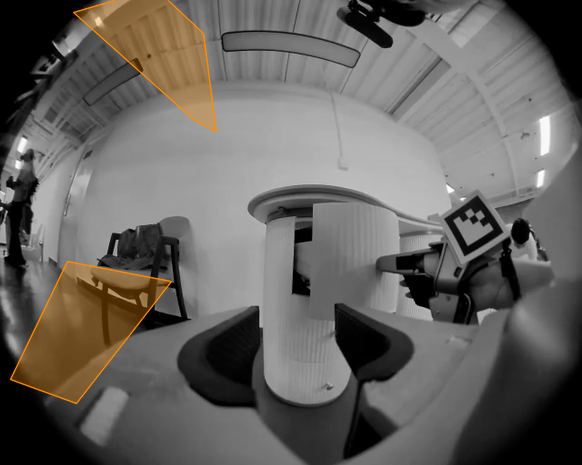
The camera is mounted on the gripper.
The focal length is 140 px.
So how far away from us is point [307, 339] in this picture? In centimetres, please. 33.0
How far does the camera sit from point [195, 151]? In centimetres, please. 83.1
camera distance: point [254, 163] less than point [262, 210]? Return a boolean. False
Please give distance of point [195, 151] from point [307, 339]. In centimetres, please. 134.4
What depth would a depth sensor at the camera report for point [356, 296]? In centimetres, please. 21.6
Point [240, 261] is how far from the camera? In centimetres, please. 80.9
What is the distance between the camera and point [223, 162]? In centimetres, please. 85.8
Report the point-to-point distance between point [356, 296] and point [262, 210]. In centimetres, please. 34.1
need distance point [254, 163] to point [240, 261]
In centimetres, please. 67.9
